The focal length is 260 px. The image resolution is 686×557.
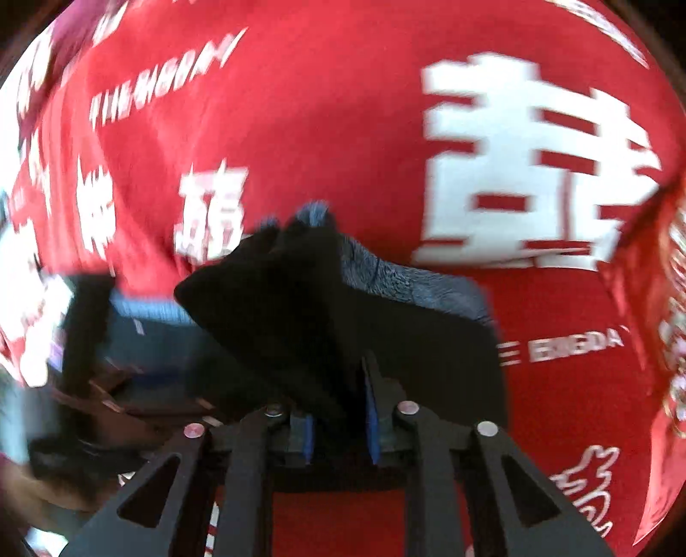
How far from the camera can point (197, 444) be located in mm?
61

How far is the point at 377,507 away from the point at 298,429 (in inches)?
6.28

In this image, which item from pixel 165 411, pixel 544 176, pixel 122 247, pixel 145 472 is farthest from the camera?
pixel 122 247

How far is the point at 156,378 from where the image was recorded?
191mm

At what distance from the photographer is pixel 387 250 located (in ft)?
0.926

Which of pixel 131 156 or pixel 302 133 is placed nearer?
pixel 302 133

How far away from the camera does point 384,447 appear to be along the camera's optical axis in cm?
6.8

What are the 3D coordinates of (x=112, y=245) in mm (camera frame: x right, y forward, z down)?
(-450, 378, -91)

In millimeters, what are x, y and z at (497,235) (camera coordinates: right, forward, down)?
(176, 248, -61)

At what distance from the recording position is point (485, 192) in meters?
0.233

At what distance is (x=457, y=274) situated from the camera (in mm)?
294

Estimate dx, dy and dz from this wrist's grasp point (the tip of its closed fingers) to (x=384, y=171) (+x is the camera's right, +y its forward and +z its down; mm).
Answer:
(46, 114, -157)

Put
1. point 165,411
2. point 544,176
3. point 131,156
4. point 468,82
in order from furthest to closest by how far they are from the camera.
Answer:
point 131,156 > point 544,176 > point 468,82 > point 165,411

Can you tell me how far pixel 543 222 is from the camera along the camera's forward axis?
0.739ft

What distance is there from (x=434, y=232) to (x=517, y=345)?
150mm

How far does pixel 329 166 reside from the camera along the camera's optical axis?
0.251 metres

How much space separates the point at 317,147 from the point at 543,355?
0.319 metres

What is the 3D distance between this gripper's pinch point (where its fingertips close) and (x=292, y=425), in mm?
54

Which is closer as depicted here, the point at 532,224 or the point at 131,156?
the point at 532,224

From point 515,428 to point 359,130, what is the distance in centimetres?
31.8

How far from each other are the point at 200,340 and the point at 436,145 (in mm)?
343

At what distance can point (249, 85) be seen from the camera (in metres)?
0.220

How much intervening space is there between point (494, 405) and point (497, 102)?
0.291 metres

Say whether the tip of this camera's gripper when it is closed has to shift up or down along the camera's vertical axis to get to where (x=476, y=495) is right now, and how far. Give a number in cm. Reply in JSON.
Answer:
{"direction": "down", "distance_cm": 2.1}

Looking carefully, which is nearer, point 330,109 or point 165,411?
point 165,411

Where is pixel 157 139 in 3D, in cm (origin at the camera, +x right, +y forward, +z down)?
(-27.2, 28.0, -23.0)

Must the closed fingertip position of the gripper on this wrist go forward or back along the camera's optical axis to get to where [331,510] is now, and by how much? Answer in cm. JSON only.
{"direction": "forward", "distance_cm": 3.1}
